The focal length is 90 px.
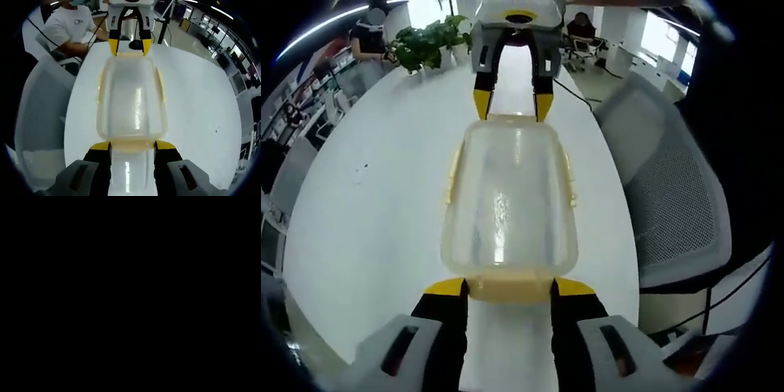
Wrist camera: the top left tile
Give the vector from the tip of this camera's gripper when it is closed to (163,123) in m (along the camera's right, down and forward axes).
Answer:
(0.078, 0.008, 0.095)

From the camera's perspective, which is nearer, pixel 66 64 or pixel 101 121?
pixel 101 121

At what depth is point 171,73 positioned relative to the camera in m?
0.314

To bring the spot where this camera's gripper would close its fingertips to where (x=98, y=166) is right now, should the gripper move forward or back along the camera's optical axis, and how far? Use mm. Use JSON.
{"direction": "back", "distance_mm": 73}

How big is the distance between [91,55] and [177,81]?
0.395 m

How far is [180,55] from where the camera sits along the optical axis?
38.1cm

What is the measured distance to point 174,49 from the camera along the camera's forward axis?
0.400 m

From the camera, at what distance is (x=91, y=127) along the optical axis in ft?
0.719

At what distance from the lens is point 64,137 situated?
0.196 m

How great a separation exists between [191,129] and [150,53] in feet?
1.179

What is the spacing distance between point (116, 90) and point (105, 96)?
0.031 metres

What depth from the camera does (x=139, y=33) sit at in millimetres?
153

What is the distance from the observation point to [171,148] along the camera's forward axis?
8.4 cm

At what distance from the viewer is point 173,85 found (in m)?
0.291

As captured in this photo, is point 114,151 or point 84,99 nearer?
point 114,151

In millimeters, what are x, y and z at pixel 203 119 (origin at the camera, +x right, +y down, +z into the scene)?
(280, 75, 243)

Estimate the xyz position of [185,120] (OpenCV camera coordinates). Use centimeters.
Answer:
(17.7, 6.5, 24.1)

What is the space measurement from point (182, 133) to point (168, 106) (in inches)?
3.92

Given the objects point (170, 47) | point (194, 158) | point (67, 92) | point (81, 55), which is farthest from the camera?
point (81, 55)

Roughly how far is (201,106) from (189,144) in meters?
0.161

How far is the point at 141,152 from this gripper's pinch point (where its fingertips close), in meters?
0.113

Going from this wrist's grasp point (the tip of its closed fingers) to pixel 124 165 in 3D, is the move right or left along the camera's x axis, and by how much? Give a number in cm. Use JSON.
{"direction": "left", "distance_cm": 2.9}

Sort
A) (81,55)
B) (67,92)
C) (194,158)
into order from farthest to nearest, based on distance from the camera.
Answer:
(81,55), (67,92), (194,158)

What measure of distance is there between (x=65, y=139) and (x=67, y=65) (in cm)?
50.4

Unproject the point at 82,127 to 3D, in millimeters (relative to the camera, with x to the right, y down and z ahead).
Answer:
(-146, 80, 216)

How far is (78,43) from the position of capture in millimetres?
451
